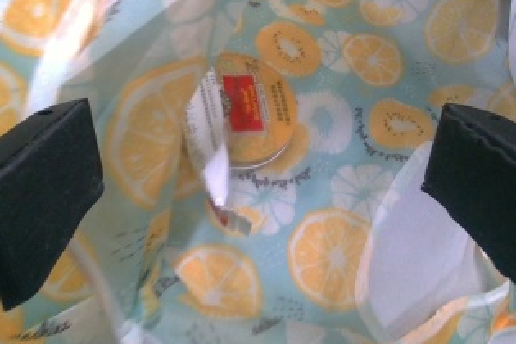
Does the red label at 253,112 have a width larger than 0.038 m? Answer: No
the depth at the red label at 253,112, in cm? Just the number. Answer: 19.6
